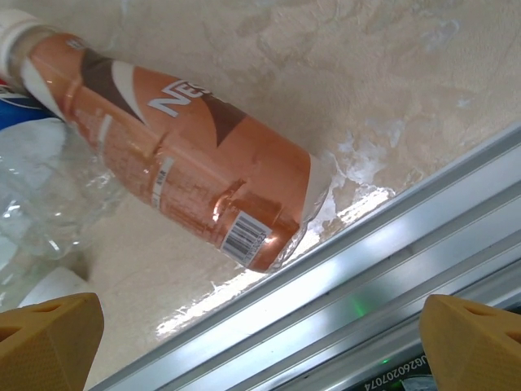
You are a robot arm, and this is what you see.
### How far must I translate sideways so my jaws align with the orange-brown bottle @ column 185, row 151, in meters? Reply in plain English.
Lining my fingers up with the orange-brown bottle @ column 185, row 151 takes a sideways move of 0.029 m to the left.

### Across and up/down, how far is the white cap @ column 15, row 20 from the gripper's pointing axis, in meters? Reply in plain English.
Aligning the claw with the white cap @ column 15, row 20 in the gripper's frame takes 0.108 m to the left and 0.077 m up.

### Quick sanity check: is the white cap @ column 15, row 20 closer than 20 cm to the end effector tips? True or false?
true

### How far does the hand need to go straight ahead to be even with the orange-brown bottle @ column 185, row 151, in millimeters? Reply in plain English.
Along where the gripper points, the separation between its tips and the orange-brown bottle @ column 185, row 151 is 45 mm.

